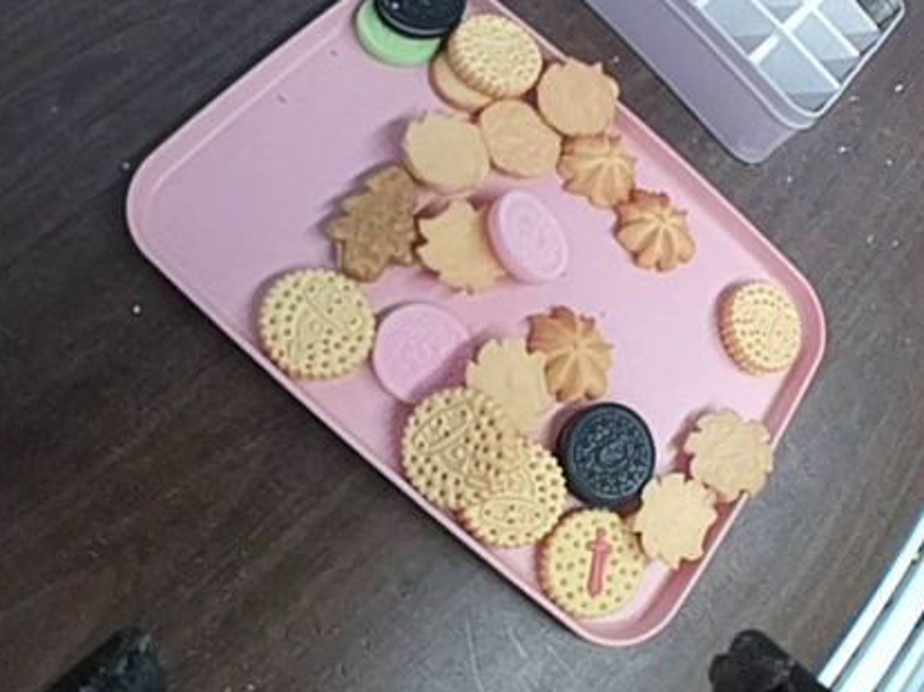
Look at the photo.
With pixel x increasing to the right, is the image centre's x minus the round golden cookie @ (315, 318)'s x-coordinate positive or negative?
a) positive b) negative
a) positive
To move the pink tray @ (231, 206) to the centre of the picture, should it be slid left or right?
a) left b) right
b) right
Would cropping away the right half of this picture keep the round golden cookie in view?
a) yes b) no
a) yes
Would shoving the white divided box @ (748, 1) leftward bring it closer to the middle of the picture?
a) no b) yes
b) yes
